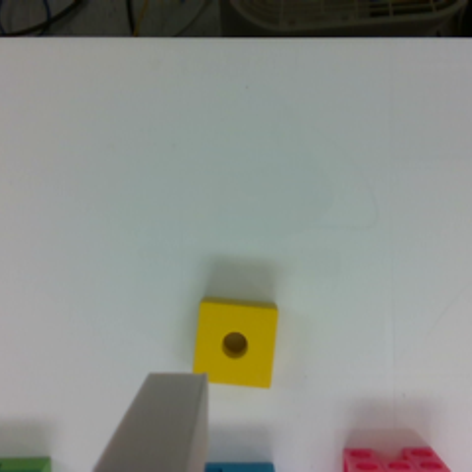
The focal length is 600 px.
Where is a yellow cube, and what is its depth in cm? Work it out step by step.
Position in the image: (235, 351)
Opposite edges: (231, 382), (239, 302)
Size in the image = √((239 − 231)² + (382 − 302)²) = 80 px
True size ≈ 4.9 cm
Distance = focal length × true size / size in the image = 600 × 4.9 / 80 = 36.8 cm
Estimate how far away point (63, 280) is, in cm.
39.7
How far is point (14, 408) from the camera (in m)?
0.398
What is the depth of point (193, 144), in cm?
39.5
